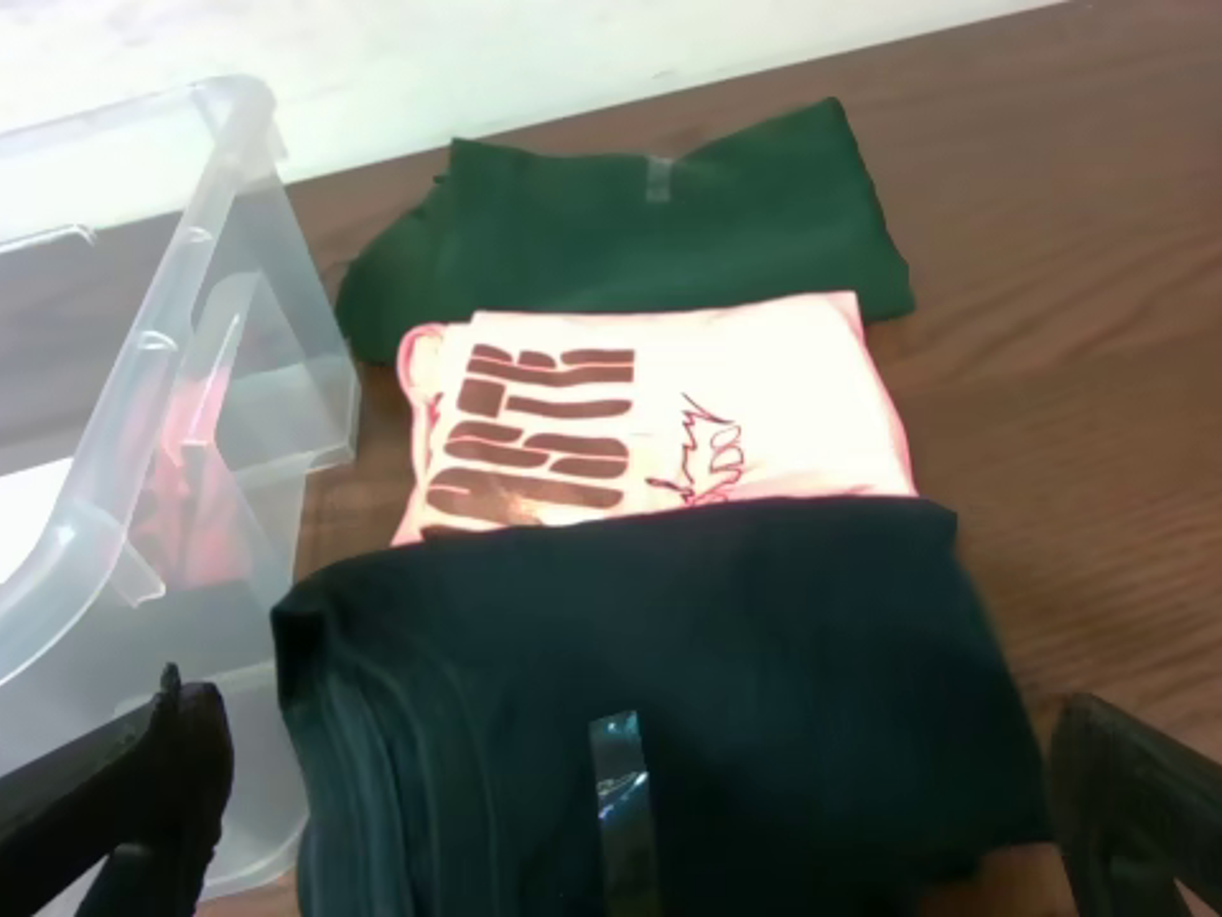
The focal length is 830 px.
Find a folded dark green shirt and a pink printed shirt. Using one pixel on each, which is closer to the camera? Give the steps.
Folded dark green shirt: at (645, 230), depth ≈ 40.9 cm
Pink printed shirt: at (645, 419), depth ≈ 29.8 cm
Comparison: 29.8 < 40.9
Closer: pink printed shirt
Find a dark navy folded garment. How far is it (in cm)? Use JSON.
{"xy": [670, 689], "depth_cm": 20.8}
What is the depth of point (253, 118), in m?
0.291
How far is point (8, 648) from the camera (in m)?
0.155
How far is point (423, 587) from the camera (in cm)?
23.7
